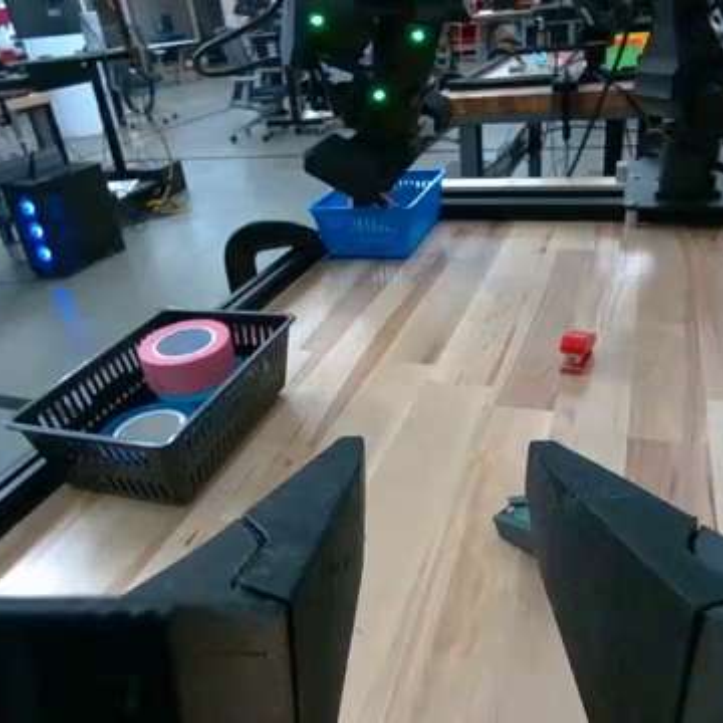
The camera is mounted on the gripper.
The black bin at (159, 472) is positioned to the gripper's left.
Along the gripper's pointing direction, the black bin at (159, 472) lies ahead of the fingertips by 21.2 cm.
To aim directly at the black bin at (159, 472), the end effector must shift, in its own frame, down.
